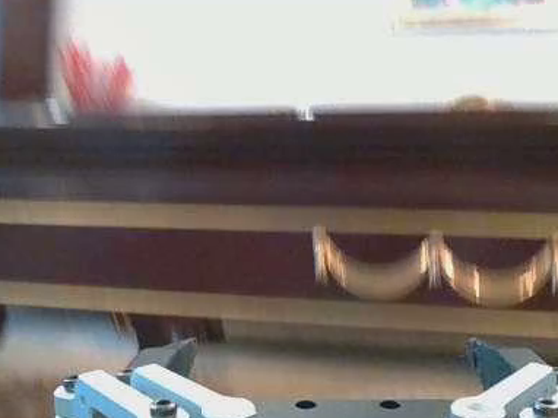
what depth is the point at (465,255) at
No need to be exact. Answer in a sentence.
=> The point at (465,255) has a depth from the camera of 50 centimetres.
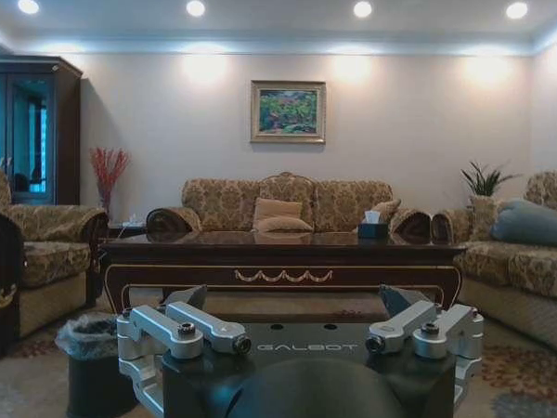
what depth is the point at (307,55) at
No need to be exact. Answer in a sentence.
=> The point at (307,55) has a depth from the camera of 393 centimetres.
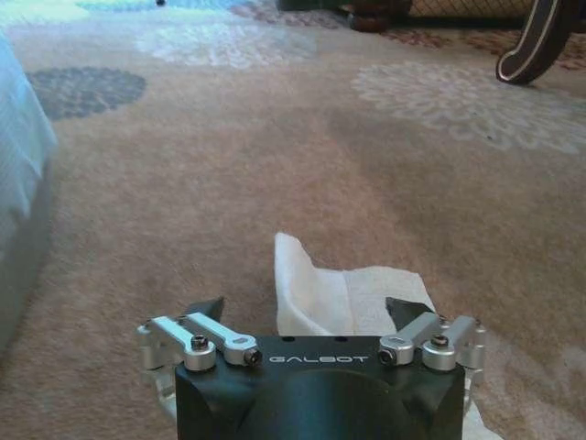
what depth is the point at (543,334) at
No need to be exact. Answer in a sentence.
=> The point at (543,334) has a depth from the camera of 27 centimetres.
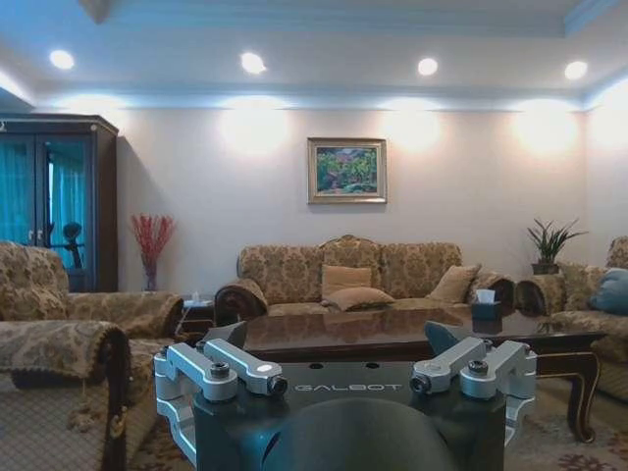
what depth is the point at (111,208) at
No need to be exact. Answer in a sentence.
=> The point at (111,208) has a depth from the camera of 354 centimetres.
